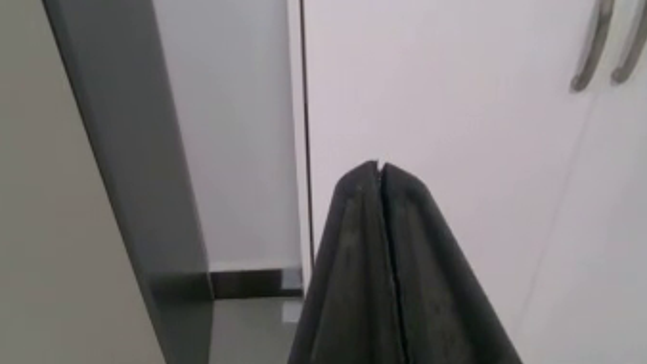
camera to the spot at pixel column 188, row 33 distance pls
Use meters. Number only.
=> 0.868
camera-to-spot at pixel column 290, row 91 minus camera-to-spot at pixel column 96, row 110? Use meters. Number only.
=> 0.338
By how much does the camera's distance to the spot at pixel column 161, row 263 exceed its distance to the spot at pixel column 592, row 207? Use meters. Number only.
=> 0.126
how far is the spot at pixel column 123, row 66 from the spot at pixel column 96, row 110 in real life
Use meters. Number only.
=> 0.108
